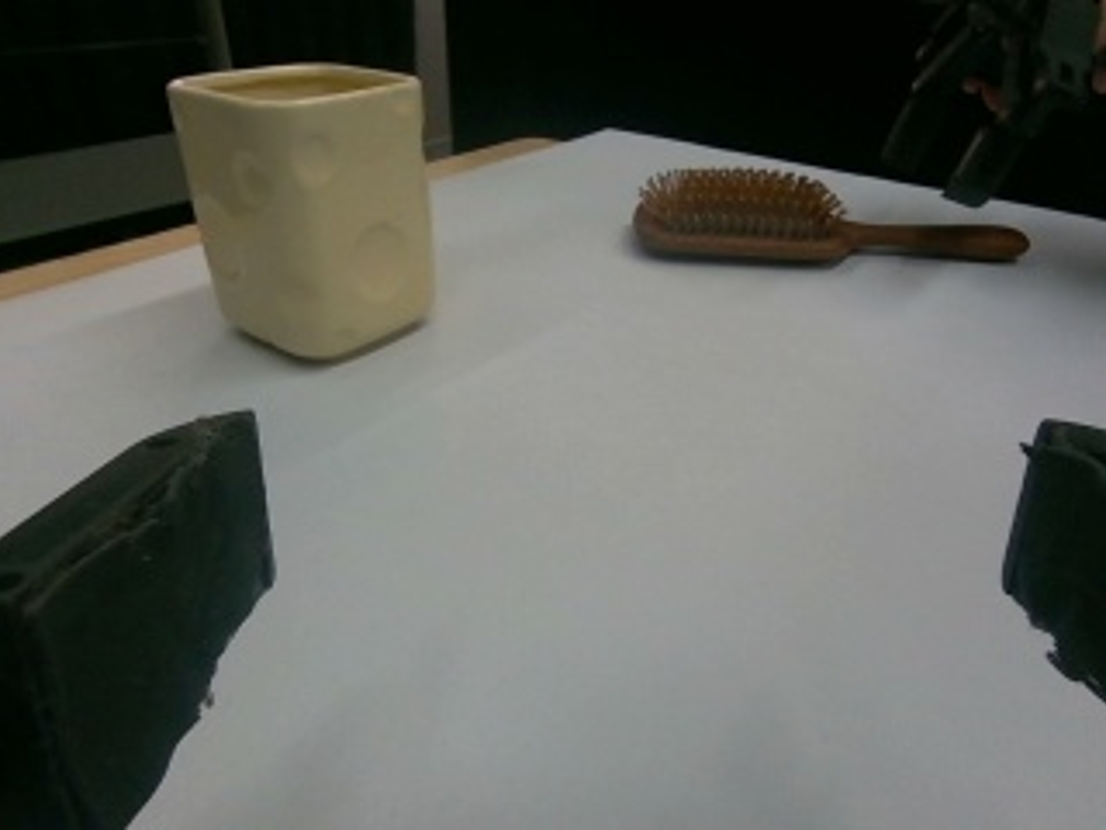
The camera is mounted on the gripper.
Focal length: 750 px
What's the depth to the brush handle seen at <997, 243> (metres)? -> ~0.455 metres.
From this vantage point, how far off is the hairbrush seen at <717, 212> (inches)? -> ~17.4 inches.
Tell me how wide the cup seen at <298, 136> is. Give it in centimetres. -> ~9.7 centimetres.
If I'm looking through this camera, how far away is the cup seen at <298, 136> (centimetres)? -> ~27.6 centimetres.
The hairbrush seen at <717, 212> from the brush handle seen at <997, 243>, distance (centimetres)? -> ~17.5 centimetres.
